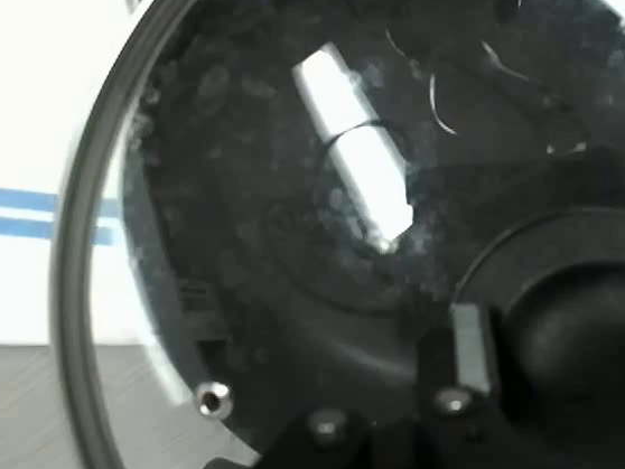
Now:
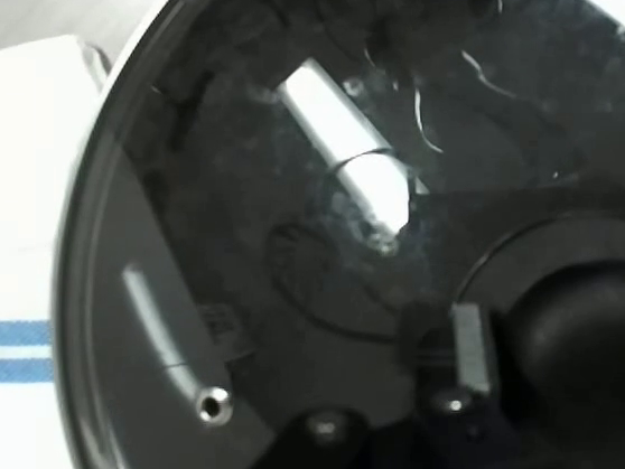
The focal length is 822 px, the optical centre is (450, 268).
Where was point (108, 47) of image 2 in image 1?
out of view
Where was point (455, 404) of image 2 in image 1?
on the gripper
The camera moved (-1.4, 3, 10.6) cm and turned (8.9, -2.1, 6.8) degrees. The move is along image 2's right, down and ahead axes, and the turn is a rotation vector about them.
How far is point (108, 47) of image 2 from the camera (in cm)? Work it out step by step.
Match in image 1: out of view, so can't triangulate
Depth ≈ 31.0 cm
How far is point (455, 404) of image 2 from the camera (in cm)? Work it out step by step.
Match in image 1: it moves with the camera, so can't triangulate
Depth ≈ 12.5 cm
